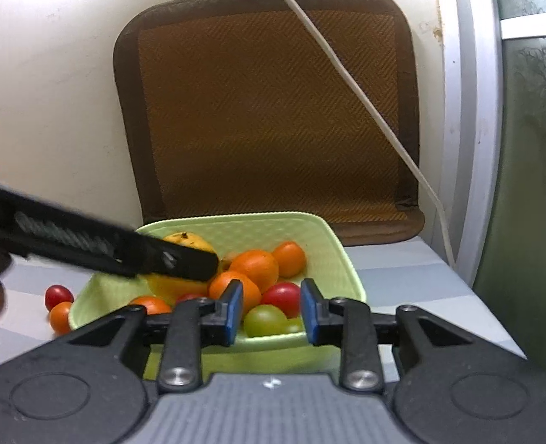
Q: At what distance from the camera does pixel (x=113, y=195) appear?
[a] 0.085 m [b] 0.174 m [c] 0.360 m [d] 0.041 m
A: [c] 0.360 m
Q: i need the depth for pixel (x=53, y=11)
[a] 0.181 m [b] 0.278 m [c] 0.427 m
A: [b] 0.278 m
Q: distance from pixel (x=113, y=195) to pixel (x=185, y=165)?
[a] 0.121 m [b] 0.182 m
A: [a] 0.121 m
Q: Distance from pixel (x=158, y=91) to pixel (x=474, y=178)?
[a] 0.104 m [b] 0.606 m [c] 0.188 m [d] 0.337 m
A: [d] 0.337 m
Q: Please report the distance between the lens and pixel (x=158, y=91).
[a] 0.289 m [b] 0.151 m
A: [a] 0.289 m
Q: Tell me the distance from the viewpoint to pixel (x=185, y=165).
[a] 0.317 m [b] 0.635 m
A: [a] 0.317 m
